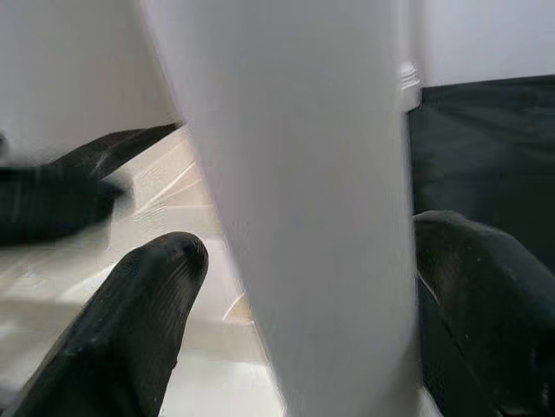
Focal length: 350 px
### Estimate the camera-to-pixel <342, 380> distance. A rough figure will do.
8 centimetres

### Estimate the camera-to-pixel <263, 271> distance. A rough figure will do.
7 centimetres

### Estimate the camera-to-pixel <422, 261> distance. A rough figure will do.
8 centimetres

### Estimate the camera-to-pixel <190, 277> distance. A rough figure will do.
9 centimetres

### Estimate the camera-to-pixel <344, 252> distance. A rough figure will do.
7 centimetres

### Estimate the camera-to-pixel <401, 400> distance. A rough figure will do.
9 centimetres

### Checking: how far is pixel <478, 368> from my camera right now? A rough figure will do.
7 centimetres

